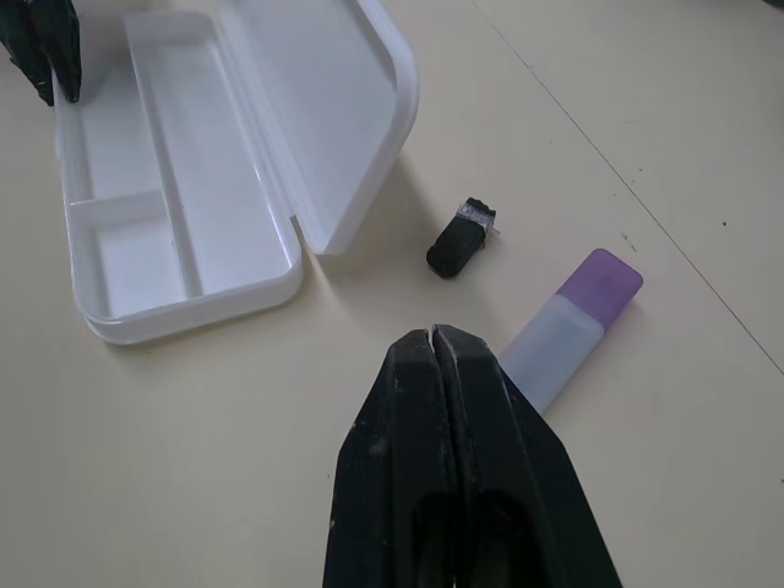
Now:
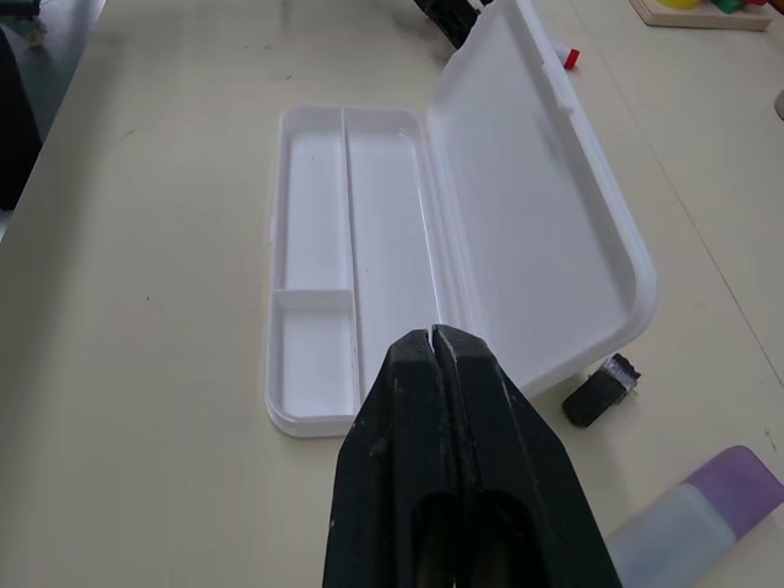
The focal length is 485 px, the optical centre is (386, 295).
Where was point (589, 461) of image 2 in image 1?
[465, 305]
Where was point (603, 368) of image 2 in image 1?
[457, 212]
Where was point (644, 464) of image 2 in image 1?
[519, 294]
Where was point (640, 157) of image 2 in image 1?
[469, 21]
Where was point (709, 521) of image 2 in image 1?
[579, 321]
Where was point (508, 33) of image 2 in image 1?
out of view
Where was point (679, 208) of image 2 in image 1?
[514, 60]
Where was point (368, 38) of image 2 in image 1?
out of view
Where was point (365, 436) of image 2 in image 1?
on the gripper
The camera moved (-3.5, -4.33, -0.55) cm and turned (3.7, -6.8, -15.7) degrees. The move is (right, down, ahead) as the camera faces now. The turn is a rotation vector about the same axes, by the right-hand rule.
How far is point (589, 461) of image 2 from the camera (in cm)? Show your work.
In image 1: (465, 305)
Lens distortion: small
With the camera's turn undone = (465, 305) rotated by (-3.7, 6.8, 15.7) degrees = (515, 366)
Shift in y = 366 − 461 = -95 px
Pixels from centre = 366 − 295 = 71 px
Depth = (focal length × move down − pixels from centre × move ahead) / shift = (485 × (-4.33) − 71 × (-0.55)) / (-95) = (-2100.05 − (-39.05)) / (-95) = -2061 / (-95) = 21.7 cm
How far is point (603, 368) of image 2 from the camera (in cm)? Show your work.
In image 1: (457, 212)
Lens distortion: small
With the camera's turn undone = (457, 212) rotated by (-3.7, 6.8, 15.7) degrees = (532, 272)
Shift in y = 272 − 368 = -96 px
Pixels from centre = 272 − 295 = -23 px
Depth = (focal length × move down − pixels from centre × move ahead) / shift = (485 × (-4.33) − (-23) × (-0.55)) / (-96) = (-2100.05 − 12.65) / (-96) = -2112.7 / (-96) = 22.0 cm
